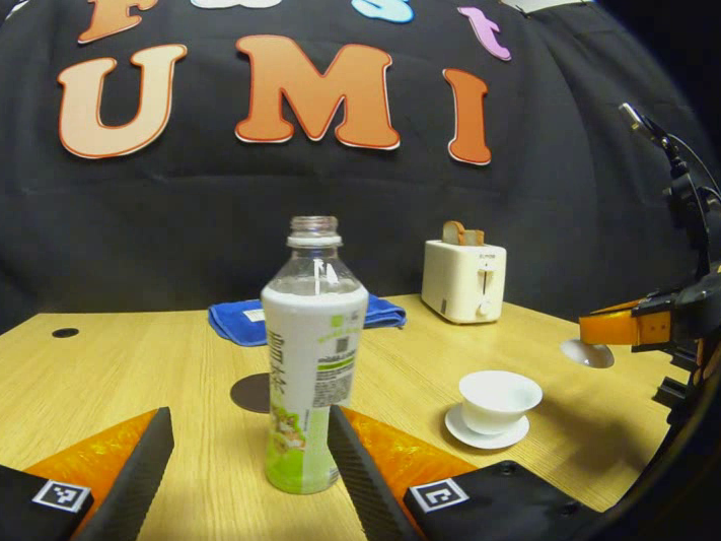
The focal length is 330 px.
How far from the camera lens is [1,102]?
0.293 metres

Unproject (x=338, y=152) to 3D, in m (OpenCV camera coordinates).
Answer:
(-0.034, -0.289, 0.671)

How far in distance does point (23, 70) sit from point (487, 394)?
115.6 centimetres

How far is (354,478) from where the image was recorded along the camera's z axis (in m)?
0.101

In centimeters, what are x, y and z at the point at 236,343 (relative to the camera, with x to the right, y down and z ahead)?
(-19.5, 13.7, 48.6)

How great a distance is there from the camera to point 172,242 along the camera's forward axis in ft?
1.847

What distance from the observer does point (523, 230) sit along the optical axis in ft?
2.958

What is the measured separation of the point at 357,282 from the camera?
0.190 m

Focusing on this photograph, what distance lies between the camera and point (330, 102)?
0.642 meters

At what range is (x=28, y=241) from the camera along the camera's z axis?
0.406m

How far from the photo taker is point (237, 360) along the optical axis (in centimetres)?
42.6

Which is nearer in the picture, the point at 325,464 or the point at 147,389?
the point at 325,464

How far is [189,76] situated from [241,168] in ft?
0.933

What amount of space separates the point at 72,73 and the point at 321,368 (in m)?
0.865

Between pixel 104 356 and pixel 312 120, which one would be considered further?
pixel 312 120

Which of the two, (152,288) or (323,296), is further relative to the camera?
(152,288)

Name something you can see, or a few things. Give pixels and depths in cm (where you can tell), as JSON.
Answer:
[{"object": "light wooden counter", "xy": [106, 380], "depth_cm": 29.8}, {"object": "open white porcelain teacup", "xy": [499, 400]}, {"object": "dark round coaster", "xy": [251, 393], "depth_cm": 34.4}]

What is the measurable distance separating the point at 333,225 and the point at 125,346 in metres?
0.447
